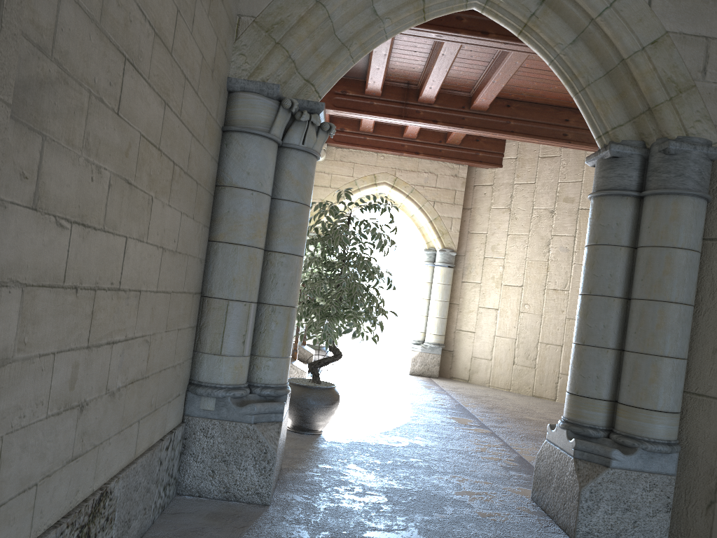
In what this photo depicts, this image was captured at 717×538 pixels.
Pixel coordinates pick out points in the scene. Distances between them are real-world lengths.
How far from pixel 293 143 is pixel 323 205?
4.51 feet

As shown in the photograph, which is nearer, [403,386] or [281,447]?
[281,447]

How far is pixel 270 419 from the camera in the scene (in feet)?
8.66

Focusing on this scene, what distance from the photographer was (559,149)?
7.84m

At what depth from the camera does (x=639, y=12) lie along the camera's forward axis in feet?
8.71

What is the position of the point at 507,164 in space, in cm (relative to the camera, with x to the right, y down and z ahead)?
(199, -178, 831)

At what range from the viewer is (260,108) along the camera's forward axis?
2582mm

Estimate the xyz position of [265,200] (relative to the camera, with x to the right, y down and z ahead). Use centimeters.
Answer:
(-40, -41, 263)

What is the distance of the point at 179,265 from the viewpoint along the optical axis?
219cm

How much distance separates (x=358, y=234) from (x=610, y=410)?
209 centimetres

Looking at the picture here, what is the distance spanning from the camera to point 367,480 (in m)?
3.12

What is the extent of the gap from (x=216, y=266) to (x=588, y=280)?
5.51 ft

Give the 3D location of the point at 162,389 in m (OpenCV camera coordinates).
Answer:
(-0.69, 0.32, 2.18)

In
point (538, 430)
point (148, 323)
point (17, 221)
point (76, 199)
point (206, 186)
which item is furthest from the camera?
point (538, 430)

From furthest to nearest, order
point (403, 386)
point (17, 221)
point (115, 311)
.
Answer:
point (403, 386)
point (115, 311)
point (17, 221)

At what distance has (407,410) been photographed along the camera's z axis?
17.8 ft

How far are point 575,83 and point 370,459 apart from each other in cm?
224

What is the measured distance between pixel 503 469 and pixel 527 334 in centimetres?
439

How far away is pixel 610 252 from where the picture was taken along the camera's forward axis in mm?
2802

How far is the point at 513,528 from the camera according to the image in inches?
106

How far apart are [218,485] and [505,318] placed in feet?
20.1

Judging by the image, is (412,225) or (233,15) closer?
(233,15)

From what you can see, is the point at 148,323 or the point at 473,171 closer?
the point at 148,323
